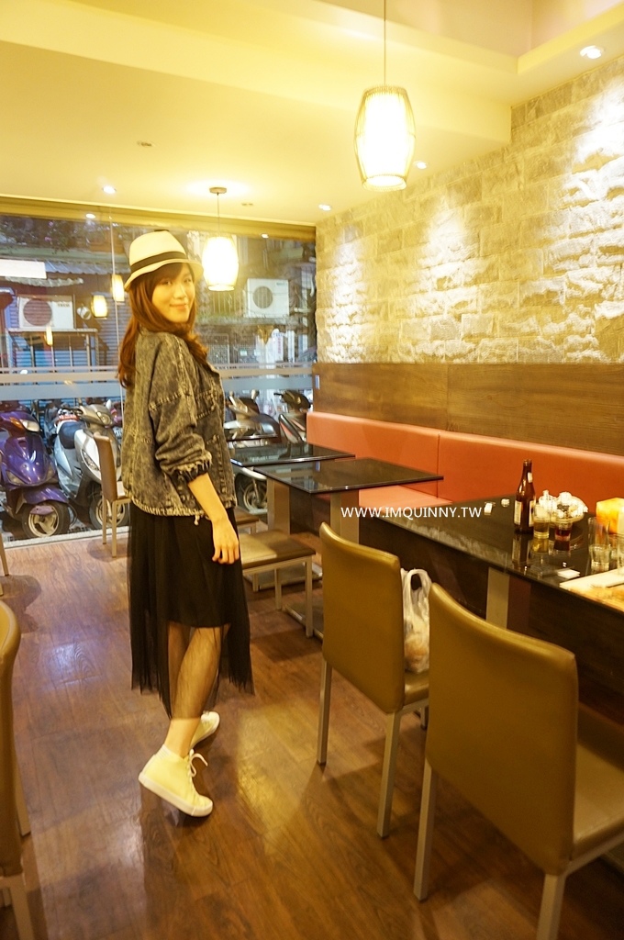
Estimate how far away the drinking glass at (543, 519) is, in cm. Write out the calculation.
Edges: (540, 503), (540, 539)
Physical span ≈ 12.0 cm
Apparent span = 539 − 503 = 36 px
Focal length ≈ 630 px
Depth = focal length × physical span / apparent span = 630 × 12.0 / 36 = 210.0 cm
